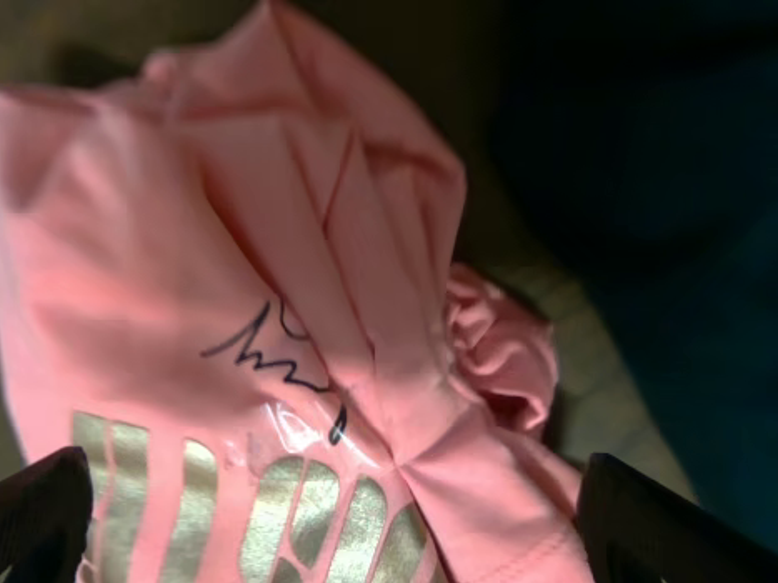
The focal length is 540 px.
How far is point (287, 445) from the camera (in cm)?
12.1
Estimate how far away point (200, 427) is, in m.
0.12
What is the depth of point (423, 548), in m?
0.13
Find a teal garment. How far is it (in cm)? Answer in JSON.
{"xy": [682, 132], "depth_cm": 12.3}
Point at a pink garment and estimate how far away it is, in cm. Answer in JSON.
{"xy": [252, 338], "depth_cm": 11.7}
